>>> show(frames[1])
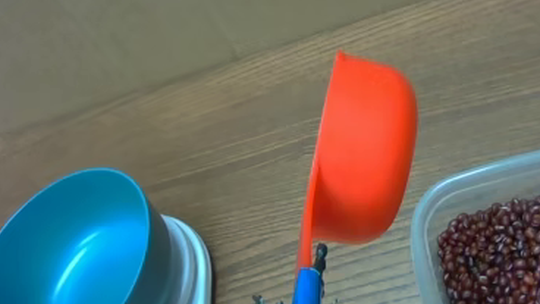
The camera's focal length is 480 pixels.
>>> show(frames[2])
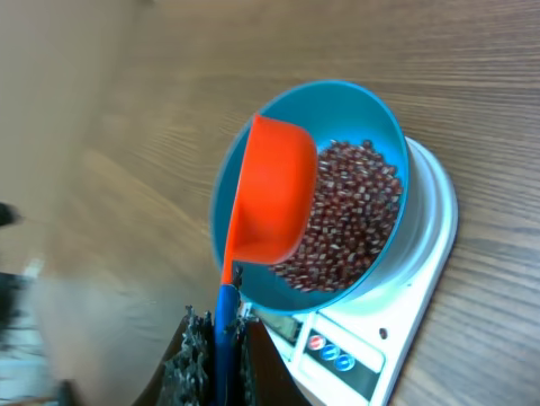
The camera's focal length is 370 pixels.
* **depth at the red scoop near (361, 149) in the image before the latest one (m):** 0.12
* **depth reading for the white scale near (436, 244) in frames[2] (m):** 0.27
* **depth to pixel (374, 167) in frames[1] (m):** 0.12
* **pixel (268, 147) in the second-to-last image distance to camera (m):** 0.49
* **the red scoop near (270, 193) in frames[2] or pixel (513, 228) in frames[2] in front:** red scoop near (270, 193) in frames[2]
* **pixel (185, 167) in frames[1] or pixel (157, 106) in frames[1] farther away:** pixel (157, 106) in frames[1]
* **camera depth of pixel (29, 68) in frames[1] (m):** 0.62
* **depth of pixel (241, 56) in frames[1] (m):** 0.59
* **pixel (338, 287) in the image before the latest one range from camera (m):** 0.37
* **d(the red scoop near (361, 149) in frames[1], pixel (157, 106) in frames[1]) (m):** 0.51
